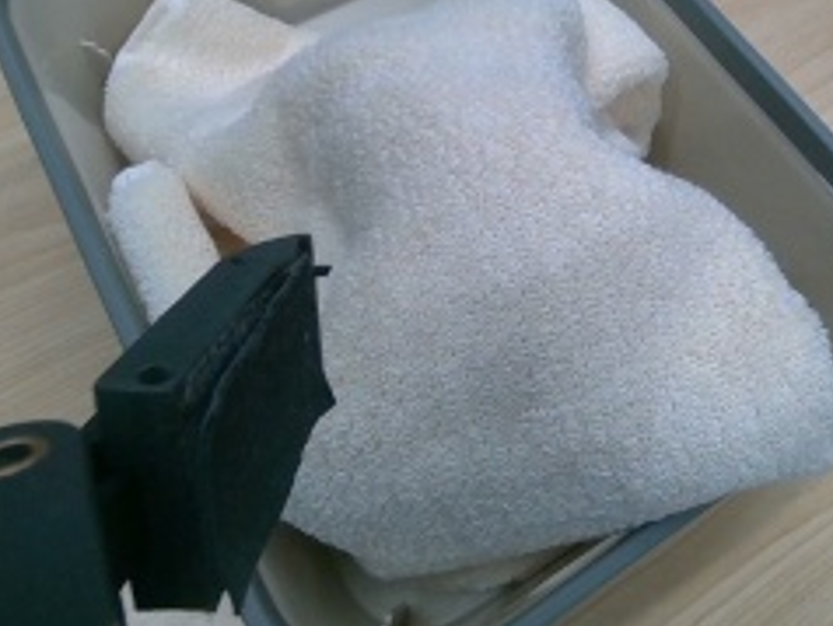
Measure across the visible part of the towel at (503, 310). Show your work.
True size ≈ 13.5 cm
Endpoints: (375, 24), (604, 534)
Size in pixels = √((604 - 375)² + (534 - 24)²) = 559 px
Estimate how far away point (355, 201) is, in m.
0.17
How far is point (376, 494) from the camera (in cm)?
16.2
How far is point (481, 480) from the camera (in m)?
0.16
